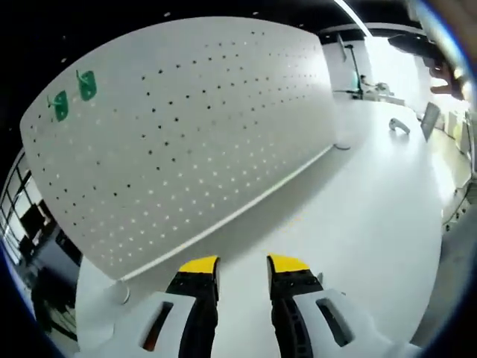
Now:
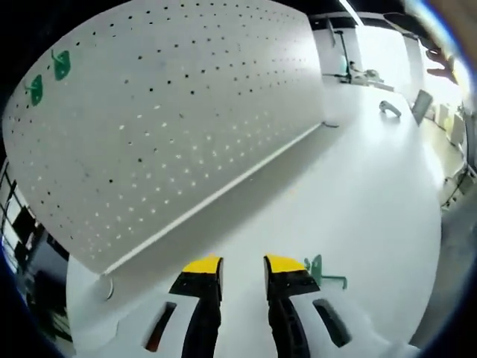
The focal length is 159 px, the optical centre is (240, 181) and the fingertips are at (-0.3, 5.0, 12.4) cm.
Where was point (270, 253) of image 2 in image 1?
[274, 253]
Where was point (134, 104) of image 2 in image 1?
[154, 117]
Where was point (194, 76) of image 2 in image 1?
[211, 91]
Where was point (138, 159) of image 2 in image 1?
[156, 168]
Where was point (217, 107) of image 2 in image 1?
[231, 121]
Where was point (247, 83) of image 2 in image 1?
[260, 99]
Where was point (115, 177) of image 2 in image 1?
[132, 182]
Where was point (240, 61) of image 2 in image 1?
[253, 77]
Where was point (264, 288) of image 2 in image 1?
[267, 287]
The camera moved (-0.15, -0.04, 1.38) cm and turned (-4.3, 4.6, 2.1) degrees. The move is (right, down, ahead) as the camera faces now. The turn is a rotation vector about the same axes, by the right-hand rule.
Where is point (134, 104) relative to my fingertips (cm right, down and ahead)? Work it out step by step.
In image 1: (154, 117)
Lens distortion: too large to triangulate
Depth by eye ≈ 14.4 cm
Right of the camera ≈ -12.9 cm
Down from the camera ≈ -9.5 cm
Offset = (right, down, depth) − fingertips = (-12.9, -9.5, 14.4) − (-0.3, 5.0, 12.4) = (-12.6, -14.5, 2.0) cm
Between the fingers? no
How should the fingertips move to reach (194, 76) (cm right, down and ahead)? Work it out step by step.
In image 1: (211, 91)
Lens distortion: too large to triangulate
Depth by eye ≈ 17.6 cm
Right of the camera ≈ -6.3 cm
Down from the camera ≈ -14.4 cm
Offset = (right, down, depth) − fingertips = (-6.3, -14.4, 17.6) − (-0.3, 5.0, 12.4) = (-6.0, -19.4, 5.2) cm
Between the fingers? no
